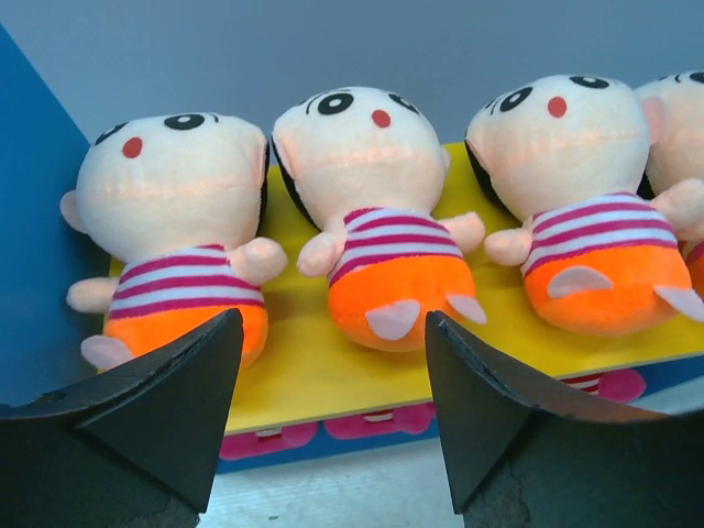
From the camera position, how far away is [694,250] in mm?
268

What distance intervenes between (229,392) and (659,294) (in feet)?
0.701

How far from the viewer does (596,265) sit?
8.94 inches

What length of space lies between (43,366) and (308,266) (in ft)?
0.481

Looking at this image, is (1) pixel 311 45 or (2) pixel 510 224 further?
(1) pixel 311 45

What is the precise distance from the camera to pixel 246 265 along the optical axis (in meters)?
0.230

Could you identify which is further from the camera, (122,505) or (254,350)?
(254,350)

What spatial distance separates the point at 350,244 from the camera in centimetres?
23.7

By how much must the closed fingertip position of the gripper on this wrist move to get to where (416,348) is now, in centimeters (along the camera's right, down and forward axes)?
(4.2, 2.6, 8.8)

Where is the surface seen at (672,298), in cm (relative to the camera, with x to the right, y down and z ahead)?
(16.4, 1.5, 21.8)

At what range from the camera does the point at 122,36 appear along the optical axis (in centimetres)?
38.6

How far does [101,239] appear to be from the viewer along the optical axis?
9.45 inches

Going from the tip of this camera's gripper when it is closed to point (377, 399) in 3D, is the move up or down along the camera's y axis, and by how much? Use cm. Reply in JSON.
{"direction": "down", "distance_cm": 6.2}

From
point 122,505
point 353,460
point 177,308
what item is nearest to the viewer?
point 122,505

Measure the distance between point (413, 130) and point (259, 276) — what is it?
4.82 inches

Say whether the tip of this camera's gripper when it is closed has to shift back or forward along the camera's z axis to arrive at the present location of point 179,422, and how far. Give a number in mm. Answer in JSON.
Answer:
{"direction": "back", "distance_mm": 55}

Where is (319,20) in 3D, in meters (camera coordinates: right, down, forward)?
(-0.028, -0.233, 0.403)

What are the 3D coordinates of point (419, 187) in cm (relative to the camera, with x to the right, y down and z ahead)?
(4.0, -4.7, 25.1)

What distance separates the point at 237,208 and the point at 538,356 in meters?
0.207

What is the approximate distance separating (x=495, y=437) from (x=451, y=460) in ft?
0.125

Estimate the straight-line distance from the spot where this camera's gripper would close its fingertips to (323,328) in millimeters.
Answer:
137

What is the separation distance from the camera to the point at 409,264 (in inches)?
8.92

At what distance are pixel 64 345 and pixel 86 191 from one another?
8.8cm

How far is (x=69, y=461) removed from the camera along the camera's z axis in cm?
5.8

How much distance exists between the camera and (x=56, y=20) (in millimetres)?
365

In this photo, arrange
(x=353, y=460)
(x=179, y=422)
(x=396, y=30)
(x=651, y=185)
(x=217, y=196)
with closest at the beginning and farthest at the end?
(x=179, y=422), (x=217, y=196), (x=651, y=185), (x=396, y=30), (x=353, y=460)
